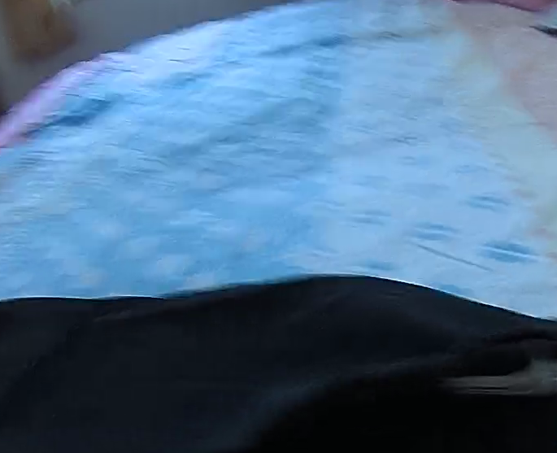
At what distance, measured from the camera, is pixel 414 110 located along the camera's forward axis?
0.591 meters

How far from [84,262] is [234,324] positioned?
0.276 metres

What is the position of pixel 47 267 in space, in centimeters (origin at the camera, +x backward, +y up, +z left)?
(-53.7, -3.2, 26.7)

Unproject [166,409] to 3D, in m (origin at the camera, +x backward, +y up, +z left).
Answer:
(-0.276, -0.104, 0.068)

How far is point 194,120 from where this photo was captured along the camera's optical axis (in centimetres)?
75.3

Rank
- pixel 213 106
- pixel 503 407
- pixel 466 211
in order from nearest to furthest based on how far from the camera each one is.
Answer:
pixel 503 407 → pixel 466 211 → pixel 213 106

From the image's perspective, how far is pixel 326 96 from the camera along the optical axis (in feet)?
2.277

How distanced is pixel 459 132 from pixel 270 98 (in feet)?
1.059

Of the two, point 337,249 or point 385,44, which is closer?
point 337,249

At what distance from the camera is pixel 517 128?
19.39 inches

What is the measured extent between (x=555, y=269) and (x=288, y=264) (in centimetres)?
18.5

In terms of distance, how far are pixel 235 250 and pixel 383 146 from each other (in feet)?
0.680

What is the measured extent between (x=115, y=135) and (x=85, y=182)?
0.161m

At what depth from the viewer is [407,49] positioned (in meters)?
0.806

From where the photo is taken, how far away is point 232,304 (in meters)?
0.315

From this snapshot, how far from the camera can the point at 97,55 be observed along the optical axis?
97.44 inches

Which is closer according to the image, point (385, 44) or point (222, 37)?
point (385, 44)

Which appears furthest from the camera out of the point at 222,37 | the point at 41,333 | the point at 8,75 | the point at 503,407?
the point at 8,75

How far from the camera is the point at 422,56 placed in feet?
2.497

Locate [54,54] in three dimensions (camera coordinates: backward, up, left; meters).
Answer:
(-2.474, 1.021, 1.231)

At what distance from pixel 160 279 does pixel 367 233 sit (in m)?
0.183

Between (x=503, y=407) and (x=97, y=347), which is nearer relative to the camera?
(x=503, y=407)

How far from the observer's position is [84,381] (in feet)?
1.083
